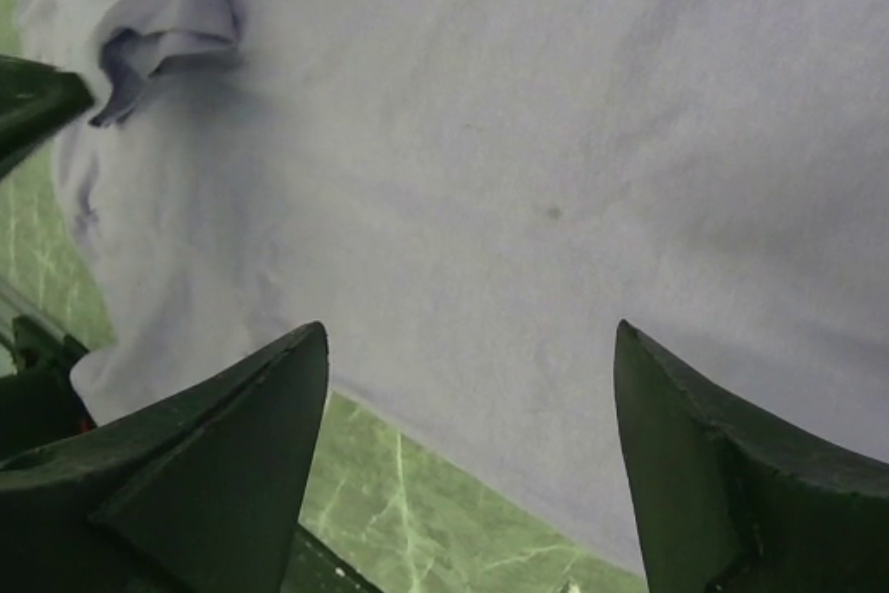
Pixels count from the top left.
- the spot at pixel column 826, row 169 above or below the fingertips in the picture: above
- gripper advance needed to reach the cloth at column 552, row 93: 9.1 cm
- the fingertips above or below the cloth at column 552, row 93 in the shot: below
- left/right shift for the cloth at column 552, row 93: right: 2.3 cm
